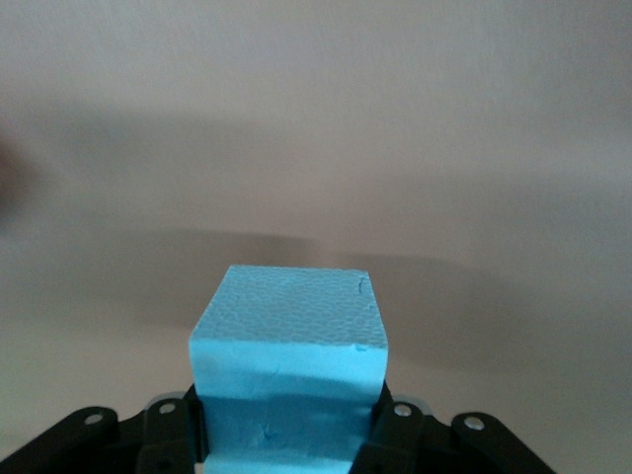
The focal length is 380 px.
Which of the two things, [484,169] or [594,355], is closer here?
[484,169]

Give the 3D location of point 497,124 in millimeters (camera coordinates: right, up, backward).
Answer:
(93, 61, -199)

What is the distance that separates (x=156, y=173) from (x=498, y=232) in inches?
7.88

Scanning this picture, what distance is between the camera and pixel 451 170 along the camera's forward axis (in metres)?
0.209

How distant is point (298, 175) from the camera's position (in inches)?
8.49

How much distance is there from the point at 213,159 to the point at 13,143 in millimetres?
118

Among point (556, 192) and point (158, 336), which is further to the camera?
point (158, 336)

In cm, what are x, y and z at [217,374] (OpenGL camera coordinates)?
(-3.0, -3.9, -11.2)

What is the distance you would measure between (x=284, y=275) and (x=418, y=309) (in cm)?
12.0

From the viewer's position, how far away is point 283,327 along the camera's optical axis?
116mm

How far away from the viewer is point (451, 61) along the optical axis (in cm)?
19.0

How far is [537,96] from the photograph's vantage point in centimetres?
19.3

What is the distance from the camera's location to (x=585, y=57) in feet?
0.609

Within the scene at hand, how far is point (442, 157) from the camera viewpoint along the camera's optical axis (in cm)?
20.7

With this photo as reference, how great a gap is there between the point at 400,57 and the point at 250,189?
4.16 inches

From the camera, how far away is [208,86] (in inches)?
7.95

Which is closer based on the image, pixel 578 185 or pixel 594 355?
pixel 578 185

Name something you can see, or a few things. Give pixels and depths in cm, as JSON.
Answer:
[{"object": "blue cube", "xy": [288, 346], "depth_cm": 10.9}]
